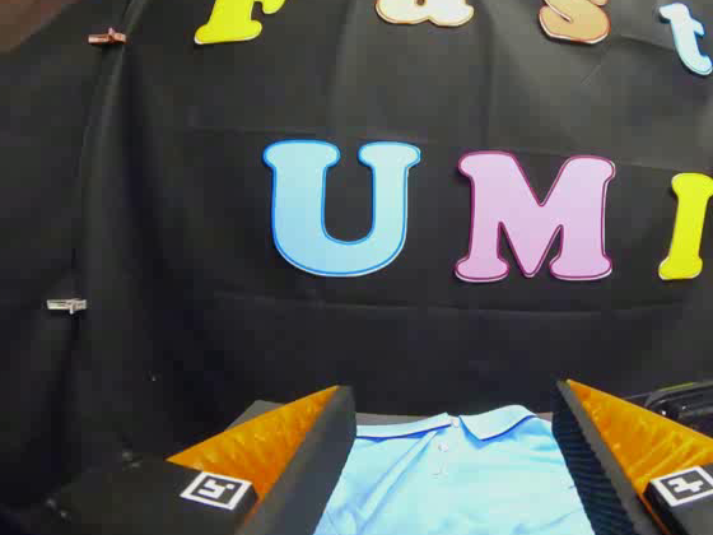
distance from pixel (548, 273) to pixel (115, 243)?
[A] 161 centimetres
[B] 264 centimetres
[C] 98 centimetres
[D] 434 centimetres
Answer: C
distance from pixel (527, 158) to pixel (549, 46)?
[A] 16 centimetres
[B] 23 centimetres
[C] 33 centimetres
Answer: C
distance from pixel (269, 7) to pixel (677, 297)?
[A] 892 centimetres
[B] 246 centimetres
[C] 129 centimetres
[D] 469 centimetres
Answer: C
